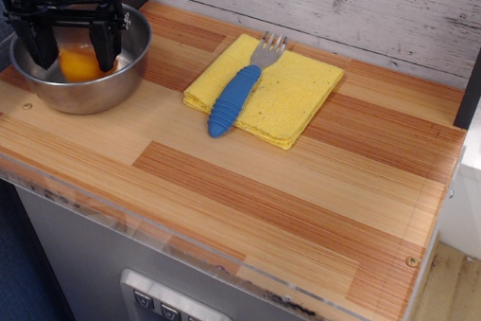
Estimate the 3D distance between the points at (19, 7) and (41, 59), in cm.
4.5
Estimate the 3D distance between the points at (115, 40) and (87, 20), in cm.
3.4
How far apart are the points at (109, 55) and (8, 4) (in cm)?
8.7
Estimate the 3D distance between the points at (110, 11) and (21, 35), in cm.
7.6
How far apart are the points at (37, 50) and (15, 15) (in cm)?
3.3
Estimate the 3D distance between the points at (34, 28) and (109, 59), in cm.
6.3
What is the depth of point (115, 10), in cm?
42.9
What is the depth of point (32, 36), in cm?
44.8
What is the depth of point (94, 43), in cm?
44.0
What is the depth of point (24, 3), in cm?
44.4
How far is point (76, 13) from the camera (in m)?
0.441
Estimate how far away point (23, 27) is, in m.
0.443
